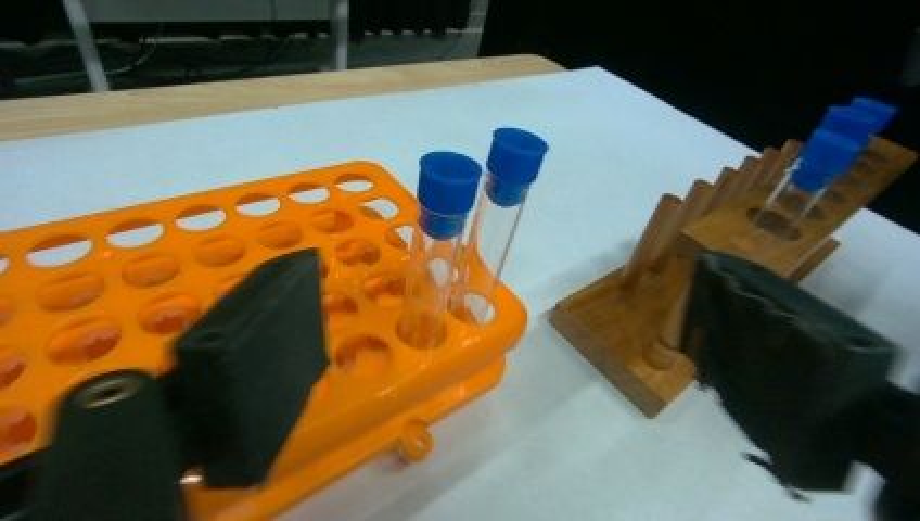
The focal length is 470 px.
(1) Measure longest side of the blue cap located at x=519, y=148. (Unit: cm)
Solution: 2.3 centimetres
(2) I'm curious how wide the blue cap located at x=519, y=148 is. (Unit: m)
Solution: 0.014 metres
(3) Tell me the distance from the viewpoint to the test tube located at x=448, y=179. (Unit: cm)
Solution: 11.7 centimetres
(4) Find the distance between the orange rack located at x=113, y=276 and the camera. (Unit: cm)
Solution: 15.6 centimetres
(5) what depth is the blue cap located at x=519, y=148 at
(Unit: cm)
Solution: 13.2 centimetres
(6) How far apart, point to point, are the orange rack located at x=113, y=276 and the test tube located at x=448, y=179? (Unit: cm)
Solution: 12.2 centimetres
